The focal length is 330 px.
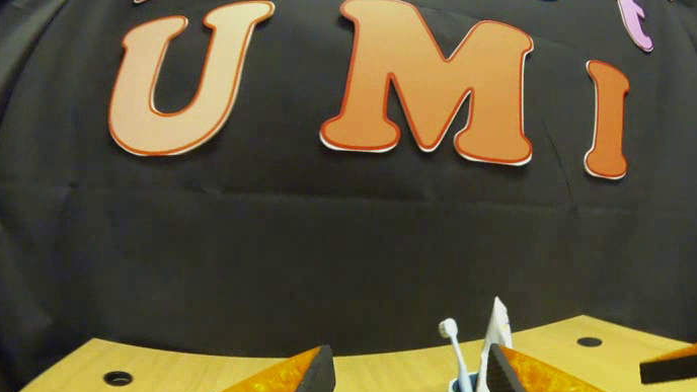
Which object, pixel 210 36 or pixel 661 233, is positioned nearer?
pixel 210 36

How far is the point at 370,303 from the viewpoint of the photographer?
1.742ft

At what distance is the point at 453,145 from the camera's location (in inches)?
21.15

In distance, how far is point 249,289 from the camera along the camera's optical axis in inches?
20.04

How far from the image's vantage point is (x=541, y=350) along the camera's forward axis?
0.477 m

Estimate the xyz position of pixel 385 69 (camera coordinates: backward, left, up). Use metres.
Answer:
(-0.517, -0.054, 0.248)

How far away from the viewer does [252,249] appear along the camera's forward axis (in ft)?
1.665

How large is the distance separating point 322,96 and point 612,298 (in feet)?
2.854

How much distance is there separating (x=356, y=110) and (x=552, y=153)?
40.1 centimetres

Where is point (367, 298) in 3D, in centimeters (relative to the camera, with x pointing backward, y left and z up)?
(-53.1, -2.8, -19.8)

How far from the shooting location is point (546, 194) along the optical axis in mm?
557

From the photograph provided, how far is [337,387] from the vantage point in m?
0.431

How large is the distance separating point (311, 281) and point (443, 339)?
290mm

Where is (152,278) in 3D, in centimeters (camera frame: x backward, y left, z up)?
(-48.9, 36.0, -15.2)

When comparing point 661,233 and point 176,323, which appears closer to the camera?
point 176,323

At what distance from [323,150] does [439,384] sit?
46.6 cm

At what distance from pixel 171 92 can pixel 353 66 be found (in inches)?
12.65

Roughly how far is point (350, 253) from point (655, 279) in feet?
2.938

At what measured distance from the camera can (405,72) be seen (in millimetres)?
521

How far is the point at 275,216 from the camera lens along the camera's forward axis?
1.672 ft
